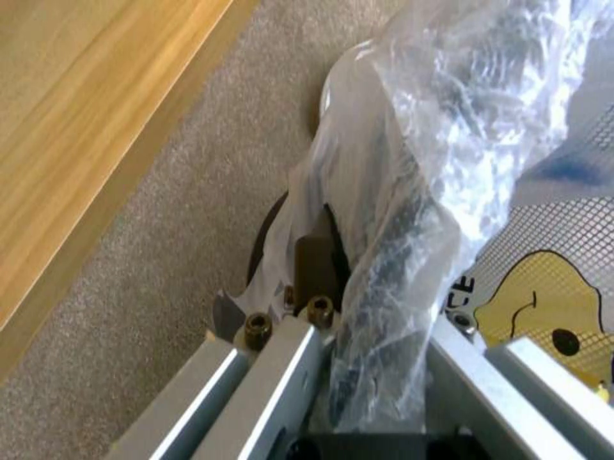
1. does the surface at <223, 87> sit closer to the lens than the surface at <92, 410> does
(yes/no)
No.
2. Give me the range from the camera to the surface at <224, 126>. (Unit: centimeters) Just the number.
38.7
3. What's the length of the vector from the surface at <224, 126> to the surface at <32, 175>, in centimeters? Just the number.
19.9
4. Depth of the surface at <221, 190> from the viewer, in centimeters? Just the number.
37.7
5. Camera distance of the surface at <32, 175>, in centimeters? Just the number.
23.1
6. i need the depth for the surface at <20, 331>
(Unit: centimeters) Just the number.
24.9
